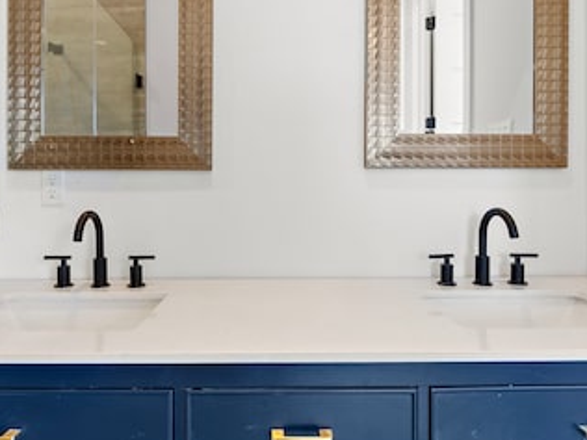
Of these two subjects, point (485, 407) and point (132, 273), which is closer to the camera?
point (485, 407)

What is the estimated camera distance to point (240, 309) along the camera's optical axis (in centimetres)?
116

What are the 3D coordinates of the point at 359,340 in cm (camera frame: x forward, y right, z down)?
(93, 11, 21)

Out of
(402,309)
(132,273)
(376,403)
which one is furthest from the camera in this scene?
(132,273)

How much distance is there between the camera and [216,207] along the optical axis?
1482 millimetres

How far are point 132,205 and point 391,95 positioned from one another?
0.81m

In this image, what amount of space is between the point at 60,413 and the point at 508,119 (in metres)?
1.34

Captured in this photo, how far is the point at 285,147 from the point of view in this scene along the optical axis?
147 cm

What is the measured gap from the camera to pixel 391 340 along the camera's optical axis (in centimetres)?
93

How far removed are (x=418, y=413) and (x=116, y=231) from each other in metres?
0.97

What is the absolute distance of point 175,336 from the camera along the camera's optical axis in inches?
37.1

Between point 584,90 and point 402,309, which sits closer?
point 402,309

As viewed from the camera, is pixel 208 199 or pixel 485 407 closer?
pixel 485 407

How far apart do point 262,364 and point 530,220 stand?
3.37 feet

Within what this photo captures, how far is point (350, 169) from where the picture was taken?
1.49m

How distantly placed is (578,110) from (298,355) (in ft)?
3.93

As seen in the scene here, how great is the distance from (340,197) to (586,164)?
733 mm

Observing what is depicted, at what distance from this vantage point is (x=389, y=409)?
89 centimetres

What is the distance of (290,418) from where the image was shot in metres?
0.89

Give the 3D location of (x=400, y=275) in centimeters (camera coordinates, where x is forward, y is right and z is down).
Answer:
(152, 31, 16)

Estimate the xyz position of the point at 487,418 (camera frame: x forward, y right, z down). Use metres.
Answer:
(0.90, 0.32, 0.33)

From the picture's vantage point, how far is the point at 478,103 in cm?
147

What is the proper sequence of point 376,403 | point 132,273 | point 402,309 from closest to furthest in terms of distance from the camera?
point 376,403
point 402,309
point 132,273
